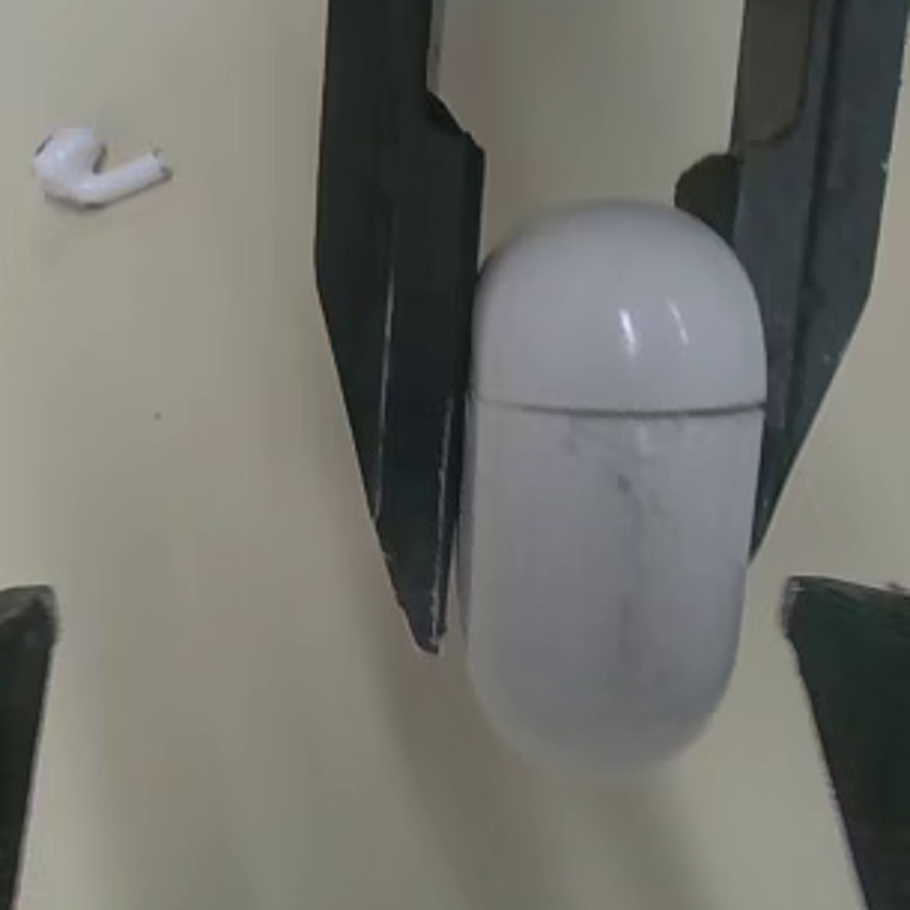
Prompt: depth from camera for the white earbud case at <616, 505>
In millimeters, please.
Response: About 89 mm.

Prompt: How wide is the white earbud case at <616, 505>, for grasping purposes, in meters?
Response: Something like 0.023 m.

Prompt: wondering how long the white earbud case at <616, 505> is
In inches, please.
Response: My estimate is 1.9 in.

